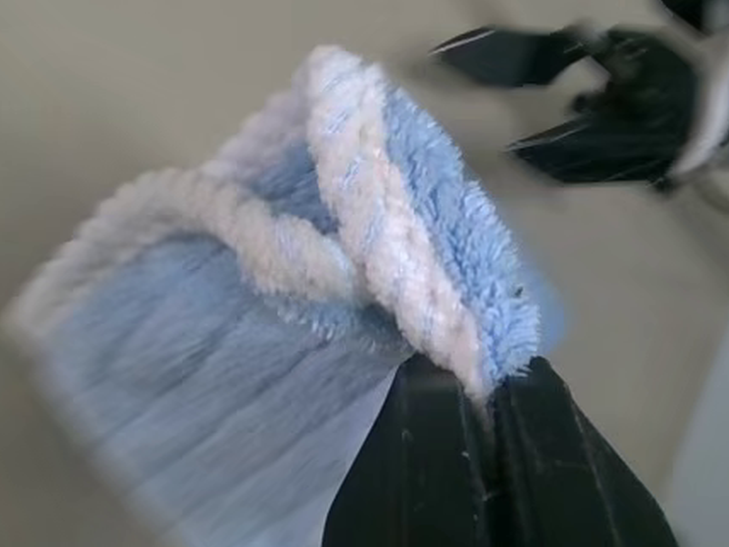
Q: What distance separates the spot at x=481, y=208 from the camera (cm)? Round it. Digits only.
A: 9
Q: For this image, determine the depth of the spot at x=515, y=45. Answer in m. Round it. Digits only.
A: 0.31
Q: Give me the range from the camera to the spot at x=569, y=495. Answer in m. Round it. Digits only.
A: 0.06
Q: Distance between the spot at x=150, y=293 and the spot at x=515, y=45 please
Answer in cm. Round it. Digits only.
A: 23
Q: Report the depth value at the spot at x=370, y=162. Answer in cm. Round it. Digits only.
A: 8
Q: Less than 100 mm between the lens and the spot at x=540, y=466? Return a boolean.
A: true
